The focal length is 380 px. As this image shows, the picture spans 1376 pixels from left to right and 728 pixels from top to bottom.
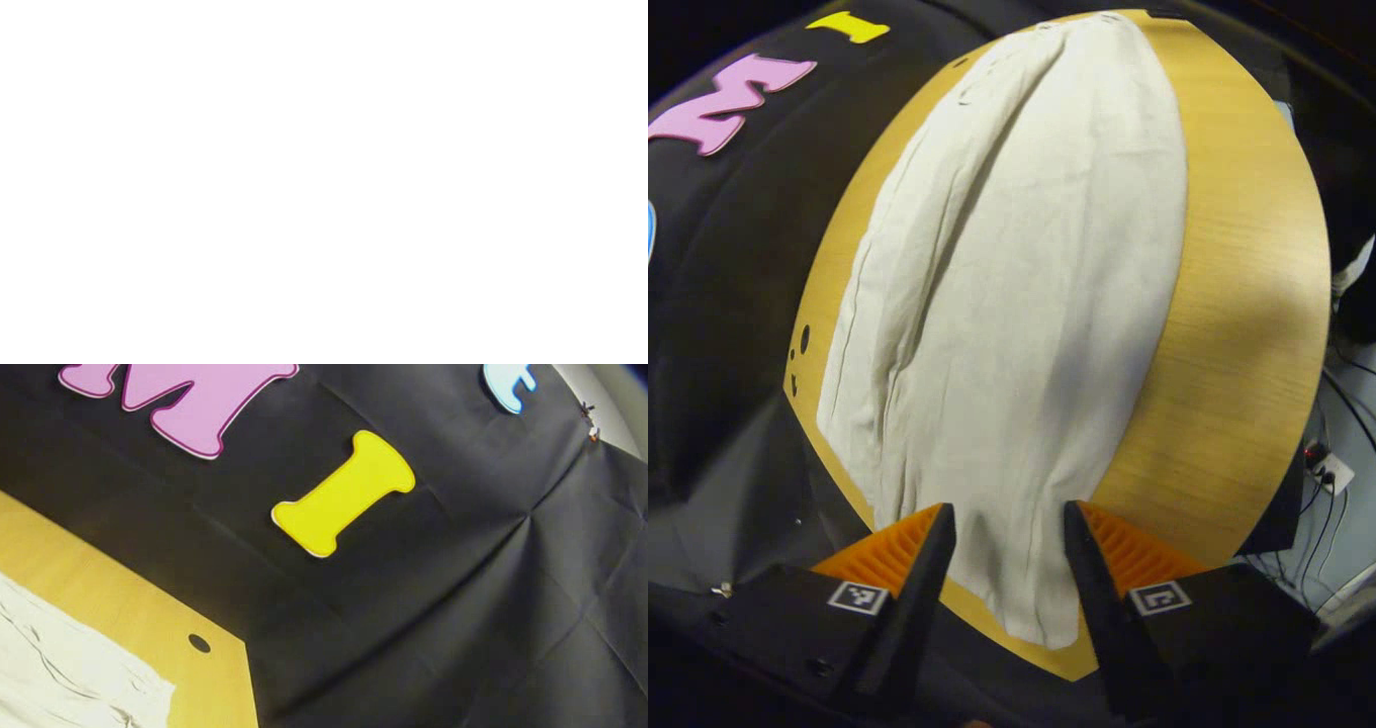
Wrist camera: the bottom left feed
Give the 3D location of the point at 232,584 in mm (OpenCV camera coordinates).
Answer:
(-206, 97, 811)

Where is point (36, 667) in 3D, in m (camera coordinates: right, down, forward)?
(-0.327, 0.153, 0.311)

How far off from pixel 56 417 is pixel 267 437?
0.44 metres

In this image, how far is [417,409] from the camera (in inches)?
28.58

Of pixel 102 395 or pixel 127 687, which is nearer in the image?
pixel 127 687

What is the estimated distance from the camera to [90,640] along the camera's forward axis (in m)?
0.43

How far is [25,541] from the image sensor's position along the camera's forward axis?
1.794 feet

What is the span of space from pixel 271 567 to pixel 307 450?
0.965 ft

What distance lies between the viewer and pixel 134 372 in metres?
0.58

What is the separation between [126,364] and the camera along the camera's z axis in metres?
0.57

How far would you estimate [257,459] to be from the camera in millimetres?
701

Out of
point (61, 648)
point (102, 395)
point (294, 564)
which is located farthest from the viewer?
point (294, 564)

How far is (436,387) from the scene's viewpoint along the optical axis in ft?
2.38

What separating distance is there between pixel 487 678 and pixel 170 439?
0.90 m

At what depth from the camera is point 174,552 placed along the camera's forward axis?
76.3 cm

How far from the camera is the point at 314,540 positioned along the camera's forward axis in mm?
786

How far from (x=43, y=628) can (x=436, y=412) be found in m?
0.86

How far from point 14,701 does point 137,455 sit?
0.57 metres

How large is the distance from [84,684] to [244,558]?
477 millimetres

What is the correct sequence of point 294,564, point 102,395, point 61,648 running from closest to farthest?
point 61,648 < point 102,395 < point 294,564

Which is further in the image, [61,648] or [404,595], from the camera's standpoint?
[404,595]

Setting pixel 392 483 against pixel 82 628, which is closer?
pixel 82 628

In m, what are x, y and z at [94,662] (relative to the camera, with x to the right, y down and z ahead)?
(-0.298, 0.172, 0.397)
